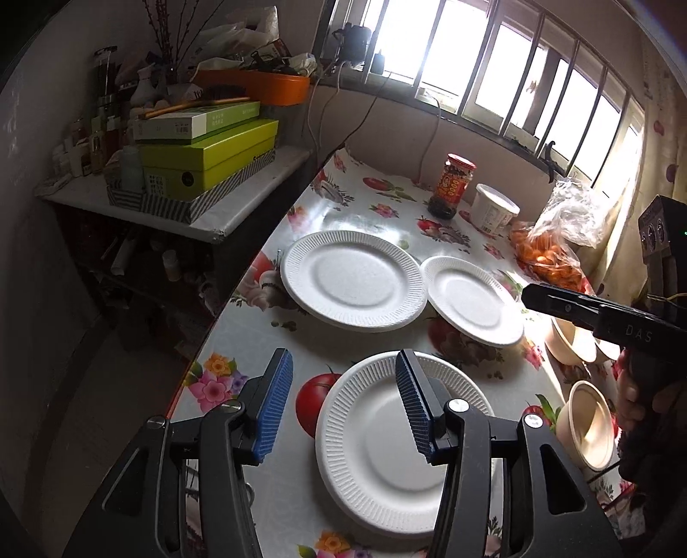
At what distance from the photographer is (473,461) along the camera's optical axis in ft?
0.159

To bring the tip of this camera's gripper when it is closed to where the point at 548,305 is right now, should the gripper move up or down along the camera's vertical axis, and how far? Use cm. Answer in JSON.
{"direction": "up", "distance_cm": 2.2}

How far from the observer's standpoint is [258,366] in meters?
0.219

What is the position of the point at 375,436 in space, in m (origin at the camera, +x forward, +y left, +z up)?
(0.191, -0.028, -0.121)

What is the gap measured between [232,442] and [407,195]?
60.4cm

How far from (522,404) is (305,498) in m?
0.260

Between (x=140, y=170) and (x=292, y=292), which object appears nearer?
(x=292, y=292)

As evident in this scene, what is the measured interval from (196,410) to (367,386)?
0.485ft

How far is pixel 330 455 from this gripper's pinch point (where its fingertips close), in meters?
0.095

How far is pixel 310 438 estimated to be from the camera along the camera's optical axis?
185 mm

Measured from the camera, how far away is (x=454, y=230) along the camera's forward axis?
1.652 ft

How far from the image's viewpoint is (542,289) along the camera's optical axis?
150mm

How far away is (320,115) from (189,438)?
29.91 inches

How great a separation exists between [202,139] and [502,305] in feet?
1.747

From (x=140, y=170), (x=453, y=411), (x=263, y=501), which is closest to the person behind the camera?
(x=453, y=411)

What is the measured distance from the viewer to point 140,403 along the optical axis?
2.110ft

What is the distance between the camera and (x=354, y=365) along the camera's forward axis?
0.244 metres

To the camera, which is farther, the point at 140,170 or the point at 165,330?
the point at 165,330

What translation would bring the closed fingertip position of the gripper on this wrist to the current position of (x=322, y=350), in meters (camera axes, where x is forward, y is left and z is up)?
(0.117, 0.018, -0.025)

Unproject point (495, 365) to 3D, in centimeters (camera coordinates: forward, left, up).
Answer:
(27.5, -18.8, -9.4)

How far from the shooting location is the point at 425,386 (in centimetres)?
8.7

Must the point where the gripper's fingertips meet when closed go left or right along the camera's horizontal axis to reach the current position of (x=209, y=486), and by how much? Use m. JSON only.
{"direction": "left", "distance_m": 0.030}

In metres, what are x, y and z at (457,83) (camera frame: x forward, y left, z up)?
(0.525, -0.327, 0.578)

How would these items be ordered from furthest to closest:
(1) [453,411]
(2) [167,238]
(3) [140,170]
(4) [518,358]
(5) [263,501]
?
(2) [167,238] → (3) [140,170] → (4) [518,358] → (5) [263,501] → (1) [453,411]

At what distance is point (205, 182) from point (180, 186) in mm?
52

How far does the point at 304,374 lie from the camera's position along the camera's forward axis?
225mm
